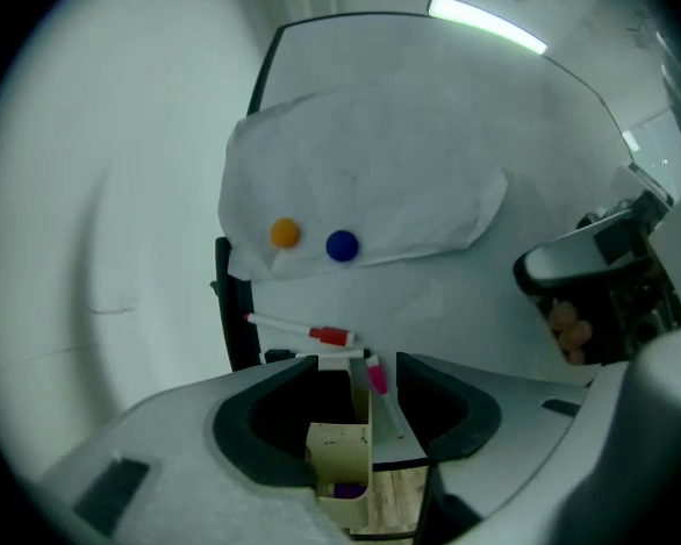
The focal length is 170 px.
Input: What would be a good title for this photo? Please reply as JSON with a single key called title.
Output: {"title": "Robot Gripper at a Whiteboard"}
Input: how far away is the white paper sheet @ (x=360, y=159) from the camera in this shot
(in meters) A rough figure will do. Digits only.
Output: 0.15
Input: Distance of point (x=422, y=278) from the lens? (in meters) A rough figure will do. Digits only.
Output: 0.16
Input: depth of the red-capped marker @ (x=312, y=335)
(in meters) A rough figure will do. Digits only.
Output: 0.16
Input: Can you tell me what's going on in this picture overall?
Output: A gripper is positioned in front of a white board with a dark frame, seen through a wide-angle lens. A crinkled sheet is held on the board by round magnets, and some markers and a small open box are near its edge. A bright light glows at the top of the view.
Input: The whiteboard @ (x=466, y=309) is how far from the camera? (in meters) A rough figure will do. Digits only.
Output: 0.15
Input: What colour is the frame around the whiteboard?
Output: Black or dark grey
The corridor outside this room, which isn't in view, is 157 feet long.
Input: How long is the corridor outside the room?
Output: The corridor is 157 feet long.
